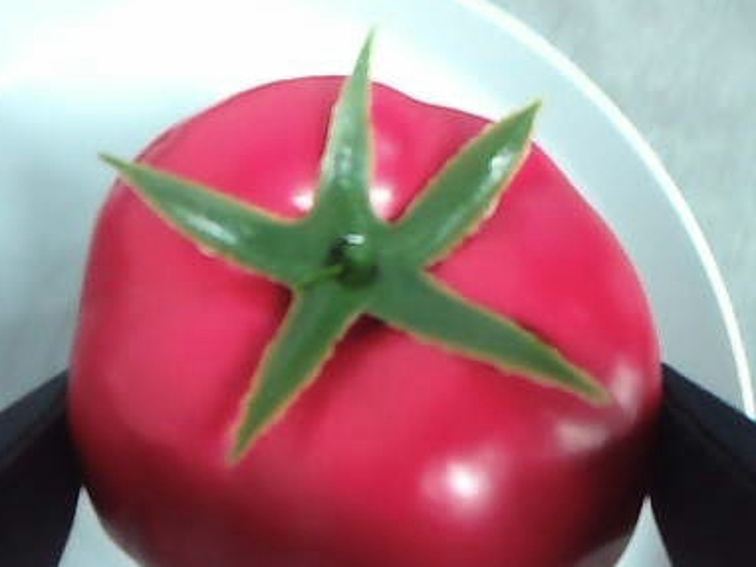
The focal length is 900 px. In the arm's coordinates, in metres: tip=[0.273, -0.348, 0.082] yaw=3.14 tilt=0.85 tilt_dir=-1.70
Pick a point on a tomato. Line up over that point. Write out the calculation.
Tomato: pixel (362, 371)
Where the gripper would land: (373, 387)
Gap right in the picture ≈ -0.006 m
Gap up in the picture ≈ -0.007 m
Picture right, in the arm's axes = (cos(yaw), sin(yaw)) = (cos(3.14), sin(3.14)) = (-1.000, 0.002)
Picture up, in the arm's axes = (-sin(yaw), cos(yaw)) = (-0.002, -1.000)
Move = gap right × picture right + gap up × picture up = -0.006 × (-1.000, 0.002) + (-0.007) × (-0.002, -1.000) = (0.006, 0.007) m
Target = tip + move = (0.273, -0.348) + (0.006, 0.007) = (0.279, -0.341) m
Length of the move = √(0.006² + 0.007²) = 0.009 m
Lined up to begin with (within 0.02 m)? 0.009 < 0.02, so yes
